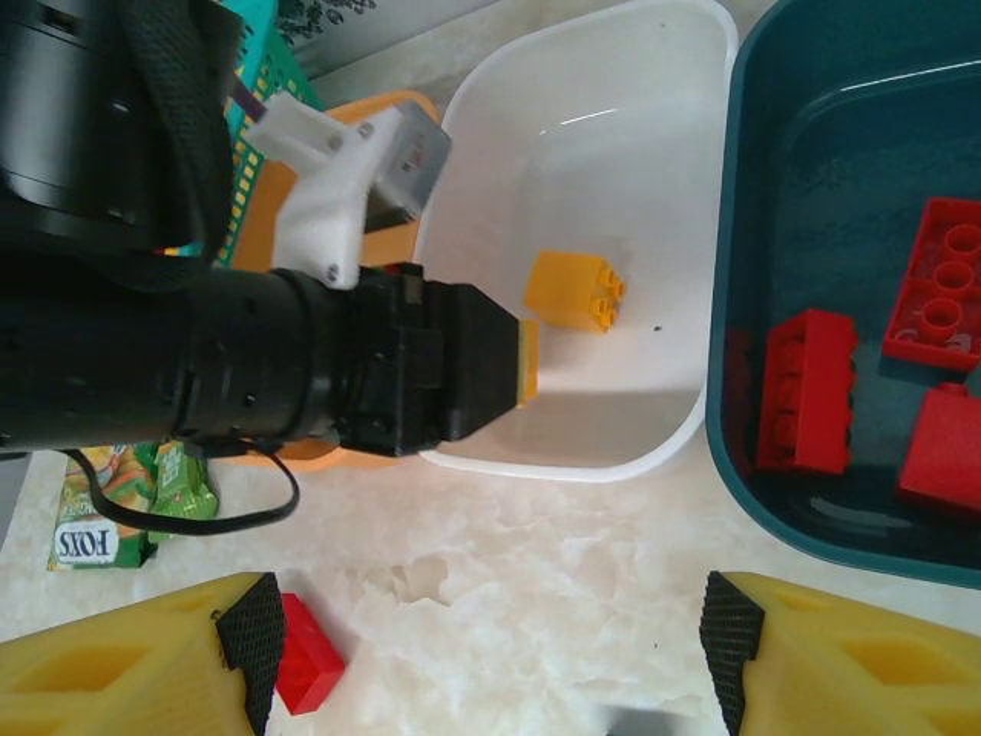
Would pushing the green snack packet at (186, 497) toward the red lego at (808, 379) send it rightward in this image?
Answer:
yes
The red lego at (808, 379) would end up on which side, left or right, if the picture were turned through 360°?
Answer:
right
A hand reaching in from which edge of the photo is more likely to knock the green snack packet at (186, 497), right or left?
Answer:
left
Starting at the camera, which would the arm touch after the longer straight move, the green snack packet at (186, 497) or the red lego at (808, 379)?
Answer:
the green snack packet
